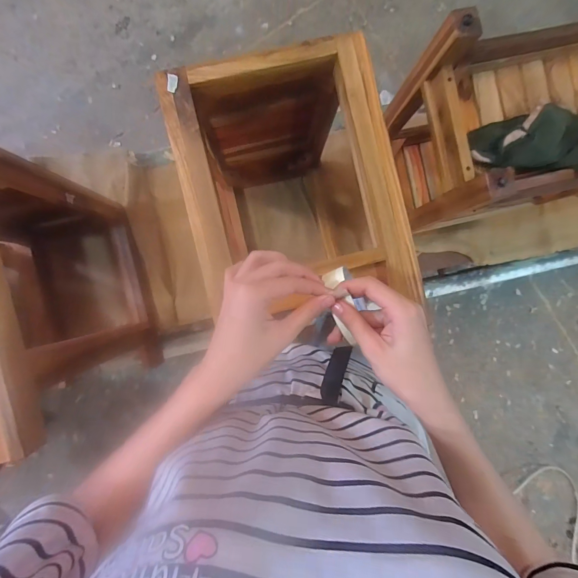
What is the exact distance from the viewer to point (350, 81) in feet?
1.501

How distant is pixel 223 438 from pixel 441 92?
0.685m

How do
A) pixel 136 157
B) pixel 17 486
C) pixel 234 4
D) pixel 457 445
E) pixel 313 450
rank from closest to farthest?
1. pixel 313 450
2. pixel 457 445
3. pixel 136 157
4. pixel 17 486
5. pixel 234 4

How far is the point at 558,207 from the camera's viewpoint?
98.9cm

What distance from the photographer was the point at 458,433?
0.900 ft

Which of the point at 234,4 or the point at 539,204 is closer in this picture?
the point at 539,204

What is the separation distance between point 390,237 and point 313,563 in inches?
15.93

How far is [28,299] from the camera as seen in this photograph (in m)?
0.898

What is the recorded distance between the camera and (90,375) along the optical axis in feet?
4.559

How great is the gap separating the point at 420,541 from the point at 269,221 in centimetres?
89.2

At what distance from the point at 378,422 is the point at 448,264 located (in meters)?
0.903

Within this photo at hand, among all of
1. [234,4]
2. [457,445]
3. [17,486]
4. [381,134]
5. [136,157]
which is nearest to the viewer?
[457,445]

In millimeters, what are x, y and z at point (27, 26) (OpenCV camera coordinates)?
(-1055, -1056, 1313)

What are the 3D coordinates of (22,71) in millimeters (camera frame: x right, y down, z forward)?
(-1088, -889, 1330)

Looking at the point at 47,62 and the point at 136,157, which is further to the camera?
the point at 47,62

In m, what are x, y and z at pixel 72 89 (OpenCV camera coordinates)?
(-0.889, -0.817, 1.337)

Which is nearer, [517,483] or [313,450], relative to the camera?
[313,450]

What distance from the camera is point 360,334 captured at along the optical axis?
29.1 centimetres

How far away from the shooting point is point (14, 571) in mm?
196

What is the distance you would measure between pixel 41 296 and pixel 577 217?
1613 millimetres

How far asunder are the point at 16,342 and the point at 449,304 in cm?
145.0

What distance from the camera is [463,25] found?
532mm

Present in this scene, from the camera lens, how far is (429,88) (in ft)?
2.054
